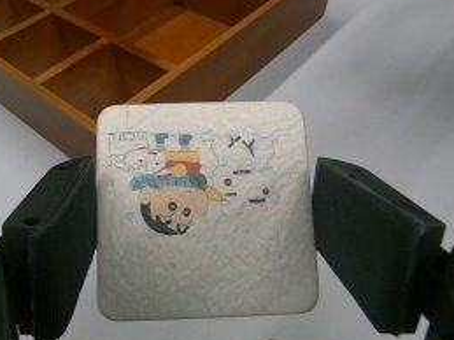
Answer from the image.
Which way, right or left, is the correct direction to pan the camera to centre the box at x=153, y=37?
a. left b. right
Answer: a
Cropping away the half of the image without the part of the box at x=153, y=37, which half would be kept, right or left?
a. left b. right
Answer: a
